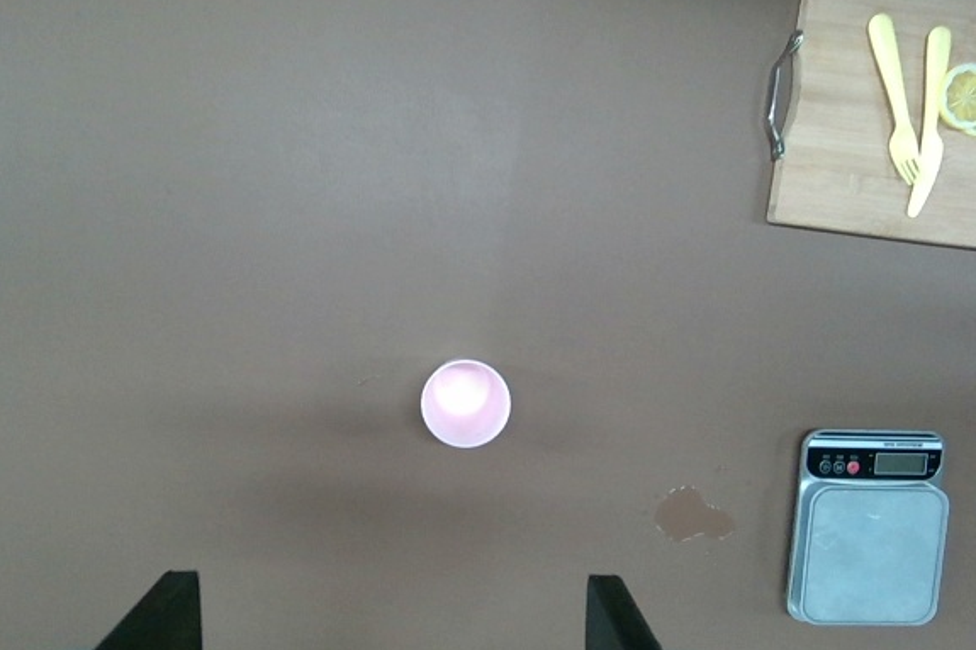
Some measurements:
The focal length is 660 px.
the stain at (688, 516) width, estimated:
4.7 cm
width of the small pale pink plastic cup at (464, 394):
8.5 cm
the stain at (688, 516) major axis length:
6.6 cm
